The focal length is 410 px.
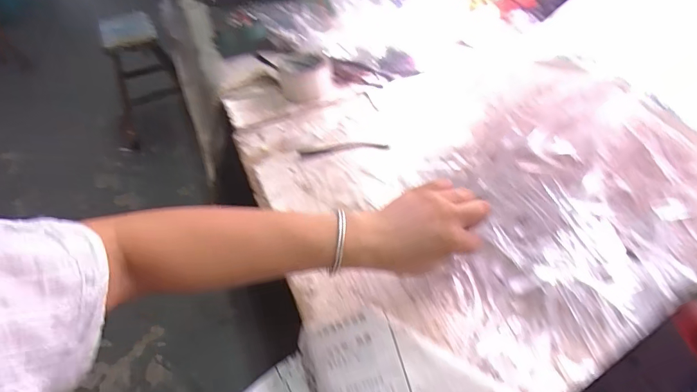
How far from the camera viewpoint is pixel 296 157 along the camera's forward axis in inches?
27.48

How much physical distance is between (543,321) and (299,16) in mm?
871

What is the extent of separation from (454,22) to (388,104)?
26.7 cm

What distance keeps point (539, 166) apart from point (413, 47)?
1.747 ft

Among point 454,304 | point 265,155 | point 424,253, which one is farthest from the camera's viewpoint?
point 265,155

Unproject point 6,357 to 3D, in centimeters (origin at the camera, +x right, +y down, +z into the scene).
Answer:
(-18.8, 8.9, 22.8)

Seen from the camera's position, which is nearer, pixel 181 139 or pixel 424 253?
pixel 424 253

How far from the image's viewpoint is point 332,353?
0.414 metres

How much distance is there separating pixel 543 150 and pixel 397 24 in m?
0.564

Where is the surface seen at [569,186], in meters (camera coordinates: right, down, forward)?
(0.238, -0.011, 0.447)

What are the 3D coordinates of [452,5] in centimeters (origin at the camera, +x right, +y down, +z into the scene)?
(23.9, -43.9, 95.3)

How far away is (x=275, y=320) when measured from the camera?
5.069 ft

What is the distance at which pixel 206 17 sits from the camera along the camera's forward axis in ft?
4.066

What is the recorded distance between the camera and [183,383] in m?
1.372

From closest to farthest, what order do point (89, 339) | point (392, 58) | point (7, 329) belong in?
point (7, 329) → point (89, 339) → point (392, 58)

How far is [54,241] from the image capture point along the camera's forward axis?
0.290 m

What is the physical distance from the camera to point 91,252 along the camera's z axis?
0.308 metres

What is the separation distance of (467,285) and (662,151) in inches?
10.87

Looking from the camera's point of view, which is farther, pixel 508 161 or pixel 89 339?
pixel 508 161

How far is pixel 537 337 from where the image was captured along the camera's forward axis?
418 mm

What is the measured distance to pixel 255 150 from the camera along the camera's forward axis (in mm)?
736

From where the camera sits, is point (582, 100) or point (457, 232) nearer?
point (457, 232)

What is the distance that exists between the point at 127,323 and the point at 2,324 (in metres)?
1.495
